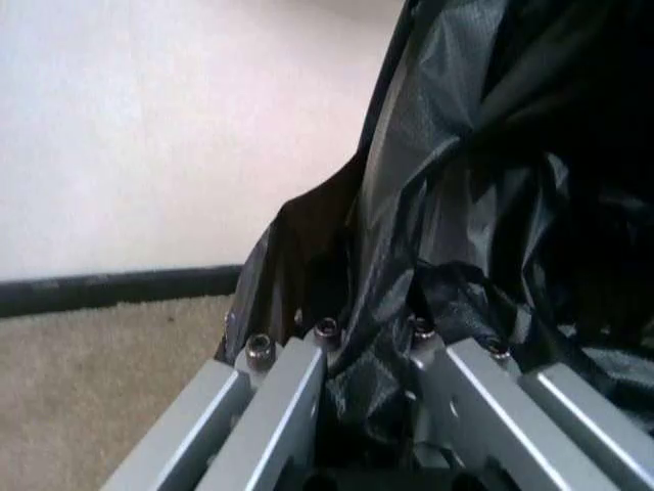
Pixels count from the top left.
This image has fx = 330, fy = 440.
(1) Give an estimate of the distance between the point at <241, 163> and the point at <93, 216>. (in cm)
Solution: 19.9 centimeters
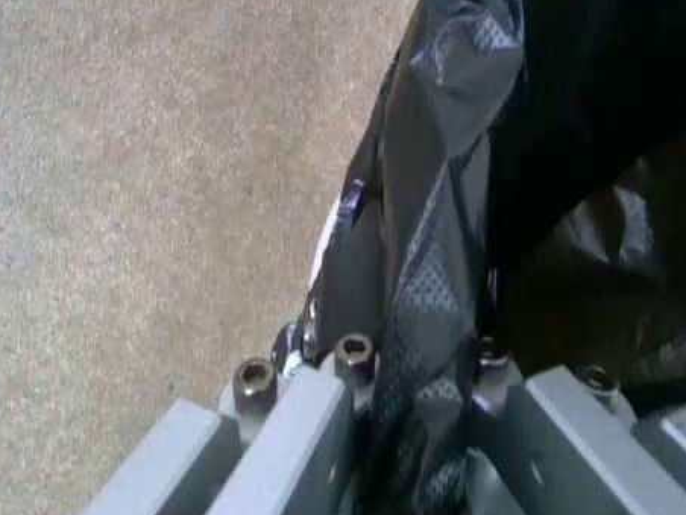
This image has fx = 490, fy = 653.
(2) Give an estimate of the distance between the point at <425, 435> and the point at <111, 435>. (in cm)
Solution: 41.3 centimeters
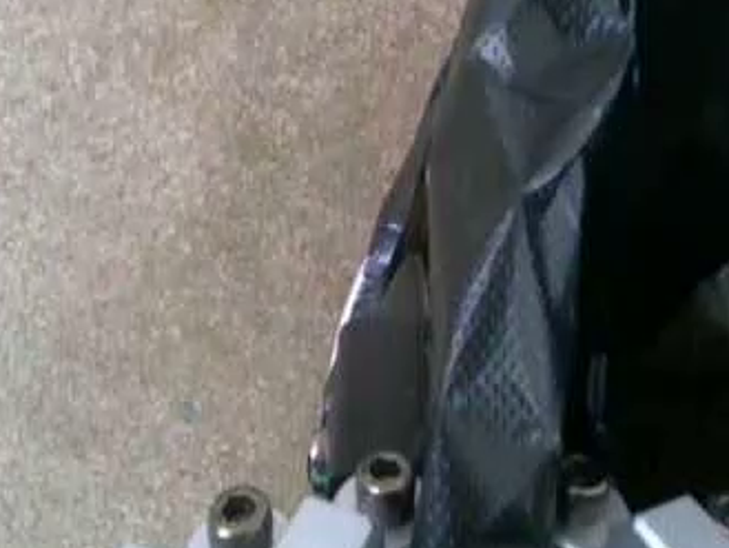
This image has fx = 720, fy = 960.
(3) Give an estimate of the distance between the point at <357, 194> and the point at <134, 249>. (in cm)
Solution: 10.0 centimeters
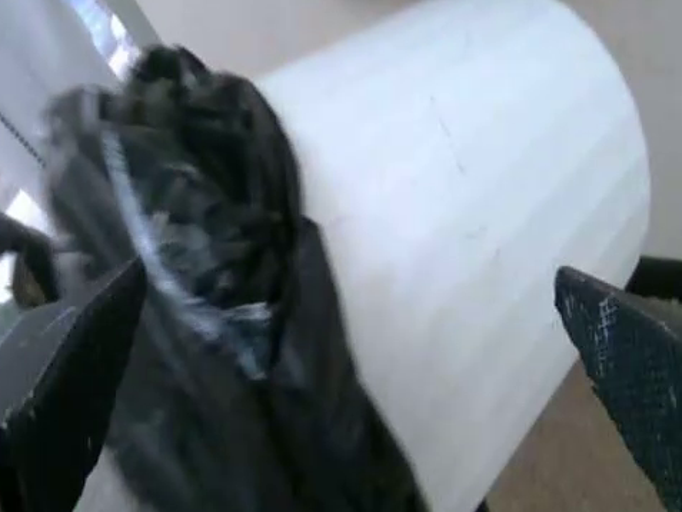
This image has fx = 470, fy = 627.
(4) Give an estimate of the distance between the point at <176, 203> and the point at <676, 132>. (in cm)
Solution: 48.8 centimeters
